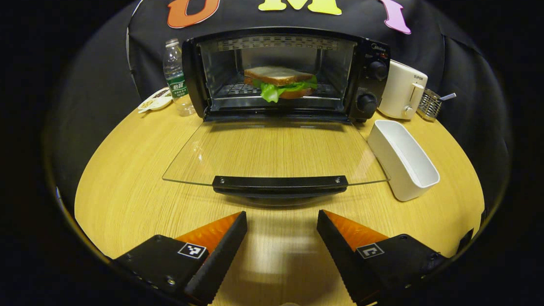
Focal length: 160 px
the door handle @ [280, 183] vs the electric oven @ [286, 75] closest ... the door handle
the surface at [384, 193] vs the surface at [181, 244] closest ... the surface at [181, 244]
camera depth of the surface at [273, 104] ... 0.253 m
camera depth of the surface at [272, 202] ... 0.164 m
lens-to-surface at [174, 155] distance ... 0.233 m
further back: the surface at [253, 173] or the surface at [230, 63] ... the surface at [230, 63]
